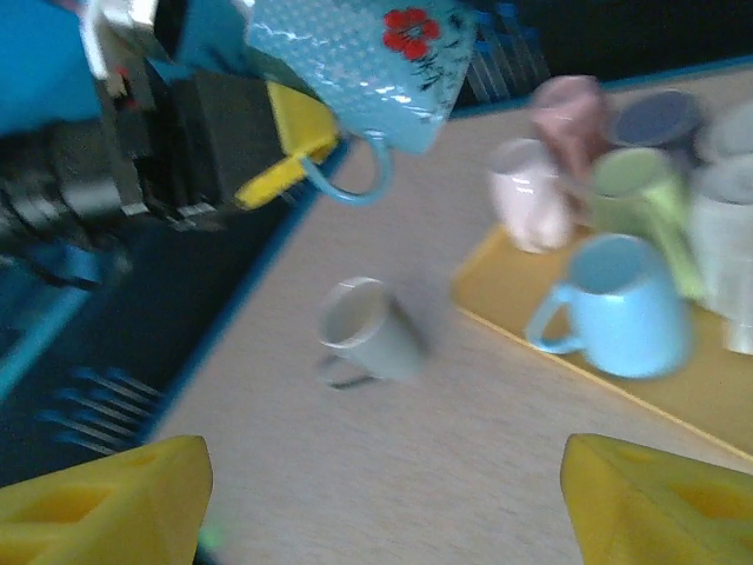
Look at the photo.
Viewing this photo on a small screen that starts at the top and scrolls down, which of the pale blue flowered mug near 365,58 or the light blue mug near 630,313 comes into view first? -> the pale blue flowered mug
If you were moving the light blue mug near 630,313 instead, would you move it right or left, as the camera sees it, to put it dead centre? -> left
If the light blue mug near 630,313 is dragged toward the pale blue flowered mug near 365,58, which side of the light blue mug near 630,313 trails, right or left? -> right
Of left or right, which half of the picture contains the part of the yellow tray near 501,288? -> right
If the yellow tray near 501,288 were pushed sideways toward the image's nearest edge, would it go left or right? -> right
Pulling a blind down over this picture from the top, which disappears first: the light blue mug near 630,313 or the pale blue flowered mug near 365,58? -> the pale blue flowered mug
